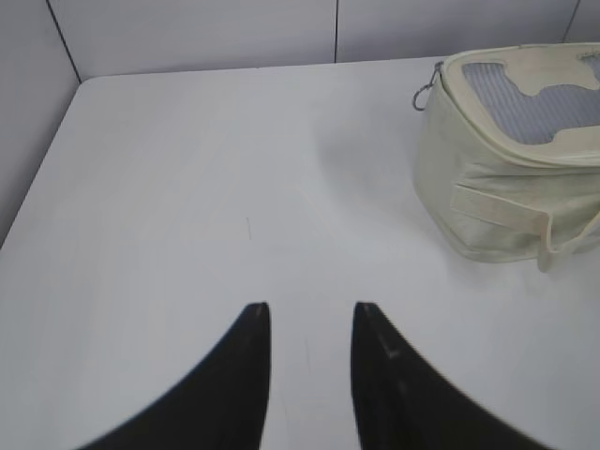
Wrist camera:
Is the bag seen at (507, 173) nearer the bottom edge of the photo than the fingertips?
no
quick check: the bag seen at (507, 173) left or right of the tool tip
right
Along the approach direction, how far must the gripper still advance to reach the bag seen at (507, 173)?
roughly 252 mm
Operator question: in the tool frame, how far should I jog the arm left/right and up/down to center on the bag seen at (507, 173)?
right by 159 mm; down by 29 mm
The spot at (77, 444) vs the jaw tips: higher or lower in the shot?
lower
